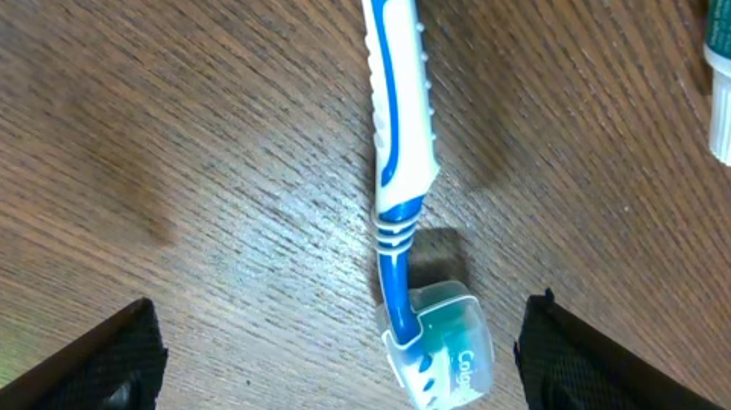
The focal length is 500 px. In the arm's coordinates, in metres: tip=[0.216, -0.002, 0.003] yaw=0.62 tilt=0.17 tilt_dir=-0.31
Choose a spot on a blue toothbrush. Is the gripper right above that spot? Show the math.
Blue toothbrush: at (432, 325)
Spot straight below the gripper: (332, 253)
Offset right in the image ≈ 0.021 m
Offset up in the image ≈ -0.012 m
Image right, in the arm's axes = (cos(yaw), sin(yaw)) = (cos(0.62), sin(0.62)) = (0.814, 0.581)
Image up, in the arm's axes = (-sin(yaw), cos(yaw)) = (-0.581, 0.814)
Move = offset right × image right + offset up × image up = 0.021 × (0.814, 0.581) + (-0.012) × (-0.581, 0.814) = (0.024, 0.002) m
Goal = tip + move = (0.216, -0.002) + (0.024, 0.002) = (0.240, 0.000) m
Length of the move = √(0.024² + 0.002²) = 0.024 m
Lined up (within 0.02 m)? 0.024 ≥ 0.02, so no
